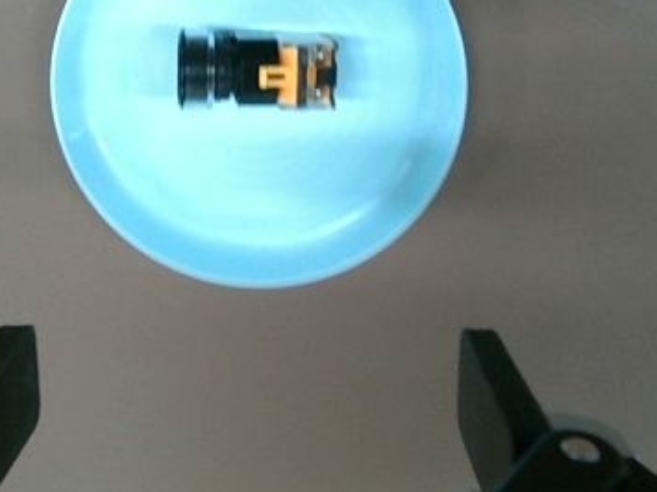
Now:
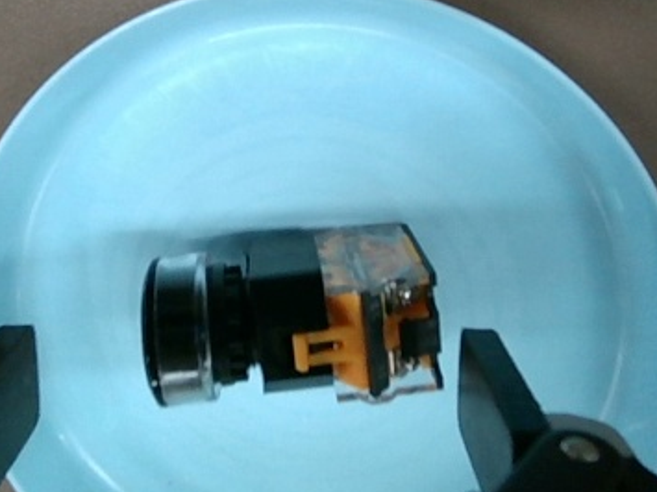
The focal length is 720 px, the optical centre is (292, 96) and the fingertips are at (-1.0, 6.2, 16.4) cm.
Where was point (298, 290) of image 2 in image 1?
[264, 46]
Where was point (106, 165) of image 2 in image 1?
out of view
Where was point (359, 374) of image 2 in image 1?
[292, 95]
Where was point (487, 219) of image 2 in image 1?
[365, 28]
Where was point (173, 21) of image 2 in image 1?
out of view
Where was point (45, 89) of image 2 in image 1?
out of view
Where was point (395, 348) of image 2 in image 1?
[312, 83]
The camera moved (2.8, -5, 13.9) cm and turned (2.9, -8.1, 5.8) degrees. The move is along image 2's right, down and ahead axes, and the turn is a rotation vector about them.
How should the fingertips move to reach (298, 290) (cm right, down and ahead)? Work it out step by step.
Same point in image 1: (264, 46)
Lens distortion: small
Corrected for the turn = (264, 46) rotated by (-2.9, 8.1, -5.8) degrees = (363, 80)
Shift in y = 80 - 290 = -210 px
Pixels from centre = 80 - 96 = -16 px
Depth = (focal length · move down - pixels from centre · move ahead) / shift = (720 · (-5) - (-16) · 13.9) / (-210) = (-3600 - (-222.4)) / (-210) = -3377.6 / (-210) = 16.1 cm
Right of the camera = (x - centre x) · depth / focal length = (298 - 292) · 16.1 / 720 = 0.1 cm
Down from the camera = (y - centre y) · depth / focal length = (290 - 96) · 16.1 / 720 = 4.3 cm
Offset = (right, down, depth) - fingertips = (0.1, 4.3, 16.1) - (-1.0, 6.2, 16.4) = (1.1, -1.9, -0.3) cm
Between the fingers? no
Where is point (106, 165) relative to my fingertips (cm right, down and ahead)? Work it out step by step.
Same point in image 1: out of view, so can't triangulate
Depth by eye ≈ 18.8 cm
Right of the camera = (x - centre x) · depth / focal length = (106 - 292) · 18.8 / 720 = -4.9 cm
Down from the camera = (y - centre y) · depth / focal length = (165 - 96) · 18.8 / 720 = 1.8 cm
Offset = (right, down, depth) - fingertips = (-4.9, 1.8, 18.8) - (-1.0, 6.2, 16.4) = (-3.9, -4.4, 2.4) cm
Between the fingers? no
